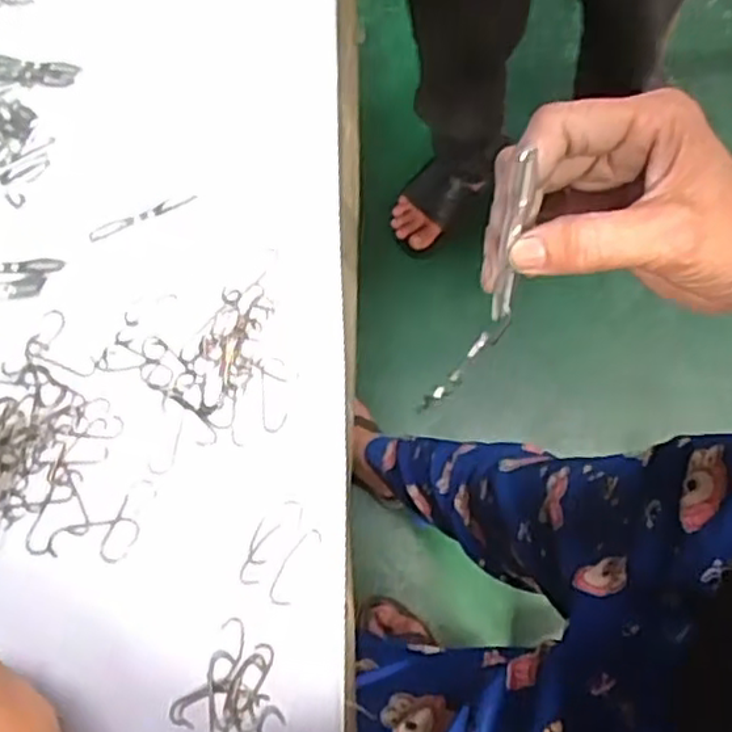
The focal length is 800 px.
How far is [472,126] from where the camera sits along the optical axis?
3.594 feet

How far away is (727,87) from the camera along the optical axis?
134.7 cm

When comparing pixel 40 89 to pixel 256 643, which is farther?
pixel 40 89

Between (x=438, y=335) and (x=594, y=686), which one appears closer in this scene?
(x=594, y=686)

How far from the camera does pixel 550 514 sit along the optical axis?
2.211 ft

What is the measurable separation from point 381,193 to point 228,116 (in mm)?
897

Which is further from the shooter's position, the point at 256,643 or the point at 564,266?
the point at 256,643

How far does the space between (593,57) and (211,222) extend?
0.735 metres

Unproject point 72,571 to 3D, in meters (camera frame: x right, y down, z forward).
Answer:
(-0.151, 0.106, 0.436)

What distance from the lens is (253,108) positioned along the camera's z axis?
51.9 cm

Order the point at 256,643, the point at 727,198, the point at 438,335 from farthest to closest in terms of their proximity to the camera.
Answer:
the point at 438,335
the point at 256,643
the point at 727,198

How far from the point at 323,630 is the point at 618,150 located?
0.917ft

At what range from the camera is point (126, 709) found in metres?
0.413

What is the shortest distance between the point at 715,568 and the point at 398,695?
0.256m

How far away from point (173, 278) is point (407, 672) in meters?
0.333

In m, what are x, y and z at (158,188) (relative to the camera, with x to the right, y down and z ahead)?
(-0.128, -0.112, 0.505)

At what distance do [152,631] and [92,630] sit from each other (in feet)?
0.100

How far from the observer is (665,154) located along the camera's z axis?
26.1 centimetres

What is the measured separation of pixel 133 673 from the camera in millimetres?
419

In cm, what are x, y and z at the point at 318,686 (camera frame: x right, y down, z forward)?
(-2.2, 15.8, 41.0)

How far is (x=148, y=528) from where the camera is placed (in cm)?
44.3

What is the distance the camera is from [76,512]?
1.467 feet

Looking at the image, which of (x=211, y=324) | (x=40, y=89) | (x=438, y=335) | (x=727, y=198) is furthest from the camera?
(x=438, y=335)
